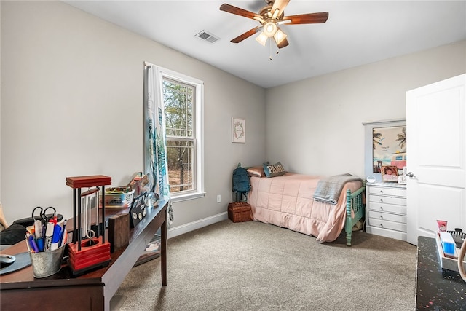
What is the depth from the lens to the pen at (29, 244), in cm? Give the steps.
Opposite edges: (29, 233), (31, 252)
Real size across the line of sight ≈ 6.5 cm
Apparent size = √((31 − 29)² + (252 − 233)²) = 19 px
Focal length ≈ 220 px
Distance = focal length × real size ÷ apparent size = 220 × 6.5 ÷ 19 = 75.3 cm
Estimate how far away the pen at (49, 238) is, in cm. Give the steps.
Opposite edges: (51, 222), (46, 251)
Real size across the line of sight ≈ 10.2 cm
Apparent size = √((51 − 46)² + (251 − 222)²) = 29 px
Distance = focal length × real size ÷ apparent size = 220 × 10.2 ÷ 29 = 77.4 cm
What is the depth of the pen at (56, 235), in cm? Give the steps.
Opposite edges: (57, 223), (52, 250)
Real size across the line of sight ≈ 9.5 cm
Apparent size = √((57 − 52)² + (250 − 223)²) = 27 px
Distance = focal length × real size ÷ apparent size = 220 × 9.5 ÷ 27 = 77.4 cm
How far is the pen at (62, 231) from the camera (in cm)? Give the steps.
Opposite edges: (65, 219), (61, 246)
Real size across the line of sight ≈ 9.9 cm
Apparent size = √((65 − 61)² + (246 − 219)²) = 27 px
Distance = focal length × real size ÷ apparent size = 220 × 9.9 ÷ 27 = 80.7 cm
